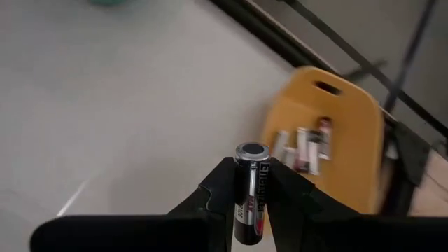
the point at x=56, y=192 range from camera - 19 cm
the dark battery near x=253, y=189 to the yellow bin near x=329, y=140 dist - 19 cm
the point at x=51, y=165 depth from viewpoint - 19 cm
